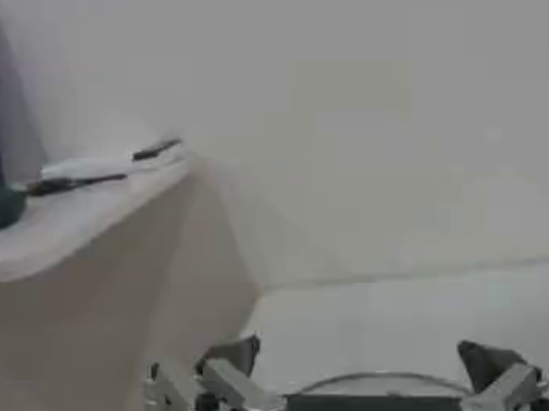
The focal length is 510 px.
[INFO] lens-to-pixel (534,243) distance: 63.3 cm
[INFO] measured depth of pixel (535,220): 62.5 cm
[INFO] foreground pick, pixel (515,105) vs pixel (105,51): pixel (515,105)
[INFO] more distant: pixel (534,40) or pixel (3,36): pixel (3,36)
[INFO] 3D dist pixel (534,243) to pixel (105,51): 61.7 cm
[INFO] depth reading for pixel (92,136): 74.4 cm
